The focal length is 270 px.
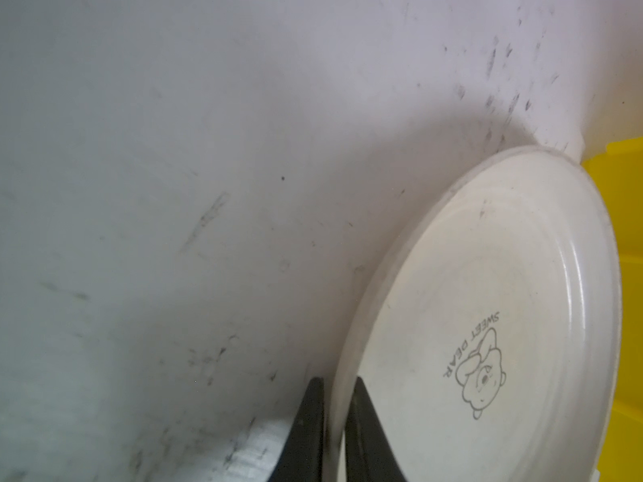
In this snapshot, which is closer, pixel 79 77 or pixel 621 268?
pixel 79 77

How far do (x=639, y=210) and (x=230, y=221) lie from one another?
0.224m

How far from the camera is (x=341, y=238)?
0.099 meters

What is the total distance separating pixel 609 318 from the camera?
0.157 meters

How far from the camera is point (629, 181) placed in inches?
5.90

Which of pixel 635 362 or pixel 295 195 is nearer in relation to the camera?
pixel 295 195

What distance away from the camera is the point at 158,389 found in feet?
0.259

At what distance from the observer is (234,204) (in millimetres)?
83

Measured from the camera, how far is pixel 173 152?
2.98 inches

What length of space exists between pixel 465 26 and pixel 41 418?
19.3 centimetres

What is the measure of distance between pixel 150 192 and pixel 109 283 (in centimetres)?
2.4

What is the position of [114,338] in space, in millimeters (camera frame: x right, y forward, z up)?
(-53, 74, -24)

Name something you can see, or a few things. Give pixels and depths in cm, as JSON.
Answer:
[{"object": "bear drawing", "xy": [484, 376], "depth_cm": 13.5}]

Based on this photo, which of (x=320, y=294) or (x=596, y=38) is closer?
(x=320, y=294)

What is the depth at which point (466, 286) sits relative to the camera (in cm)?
12.4

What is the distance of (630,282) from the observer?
0.156 m

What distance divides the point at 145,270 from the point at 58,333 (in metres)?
0.022

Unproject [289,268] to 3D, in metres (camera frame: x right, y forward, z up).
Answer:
(-0.010, 0.092, -0.008)
